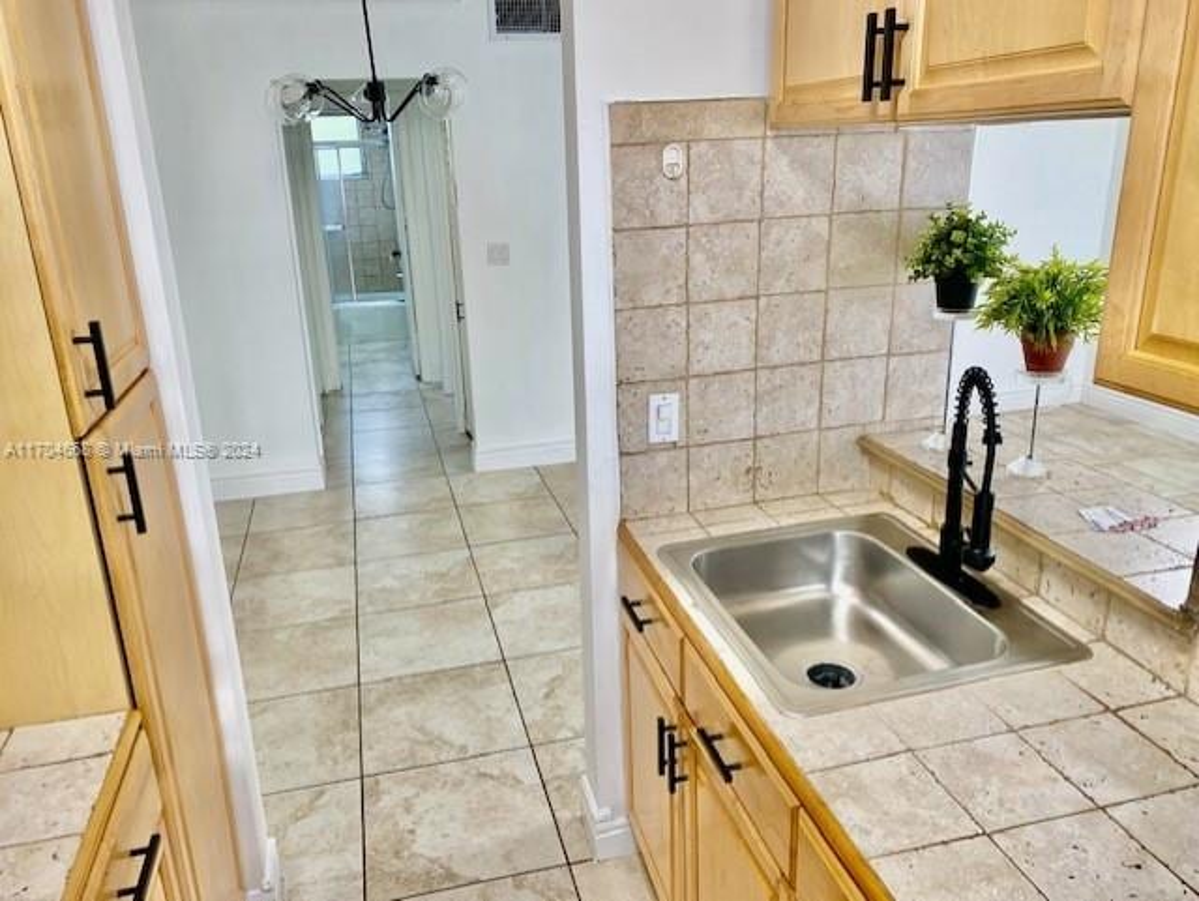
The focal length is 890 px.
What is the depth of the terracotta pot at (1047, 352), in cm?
178.5
